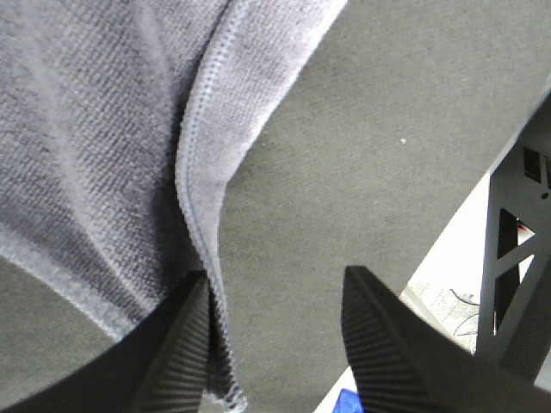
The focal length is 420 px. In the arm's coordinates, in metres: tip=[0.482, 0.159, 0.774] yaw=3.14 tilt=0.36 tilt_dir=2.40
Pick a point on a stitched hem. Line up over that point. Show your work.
Stitched hem: pixel (185, 172)
Where the gripper would land: (240, 207)
Gap right in the picture: about -0.019 m
Gap up in the picture: about 0.025 m
Picture right, in the arm's axes = (cos(yaw), sin(yaw)) = (cos(3.14), sin(3.14)) = (-1.000, 0.002)
Picture up, in the arm's axes = (-sin(yaw), cos(yaw)) = (-0.002, -1.000)
Move = gap right * picture right + gap up * picture up = -0.019 * (-1.000, 0.002) + 0.025 * (-0.002, -1.000) = (0.019, -0.025) m
New position = tip + move = (0.482, 0.159) + (0.019, -0.025) = (0.501, 0.134) m
Length of the move = sqrt(0.019^2 + (-0.025)^2) = 0.031 m
Lined up to begin with (within 0.02 m)? 0.031 >= 0.02, so no
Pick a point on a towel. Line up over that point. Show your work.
Towel: pixel (87, 129)
Where the gripper would land: (240, 207)
Gap right in the picture: about -0.043 m
Gap up in the picture: about 0.041 m
Picture right, in the arm's axes = (cos(yaw), sin(yaw)) = (cos(3.14), sin(3.14)) = (-1.000, 0.002)
Picture up, in the arm's axes = (-sin(yaw), cos(yaw)) = (-0.002, -1.000)
Move = gap right * picture right + gap up * picture up = -0.043 * (-1.000, 0.002) + 0.041 * (-0.002, -1.000) = (0.043, -0.041) m
New position = tip + move = (0.482, 0.159) + (0.043, -0.041) = (0.525, 0.118) m
Length of the move = sqrt(0.043^2 + (-0.041)^2) = 0.059 m
Lined up to begin with (within 0.02 m)? 0.059 >= 0.02, so no
